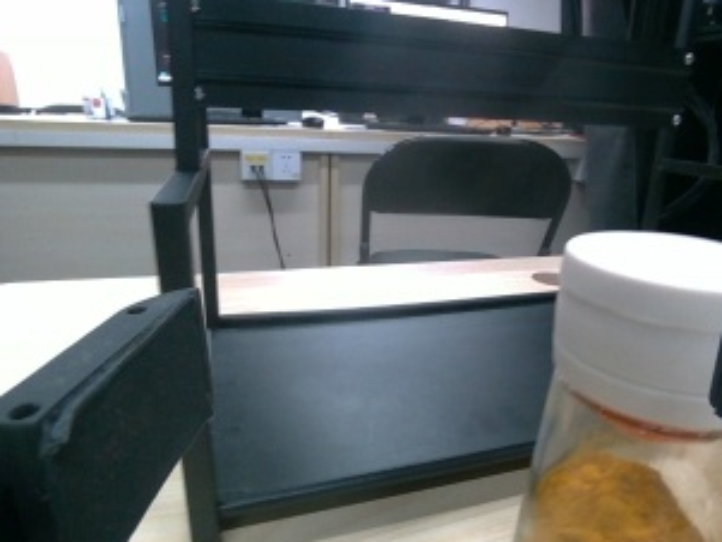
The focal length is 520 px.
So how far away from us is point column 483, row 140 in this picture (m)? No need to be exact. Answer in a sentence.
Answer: From the viewpoint of this photo, point column 483, row 140 is 1.07 m away.
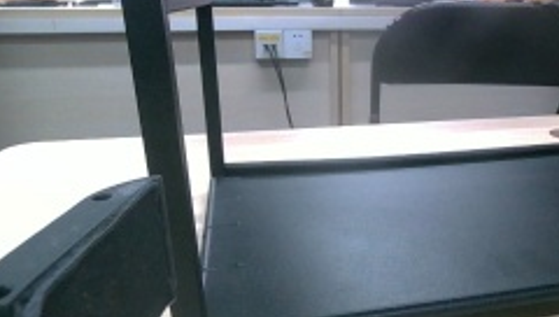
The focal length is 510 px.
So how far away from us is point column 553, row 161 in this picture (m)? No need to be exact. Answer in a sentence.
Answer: From the viewpoint of this photo, point column 553, row 161 is 0.43 m away.
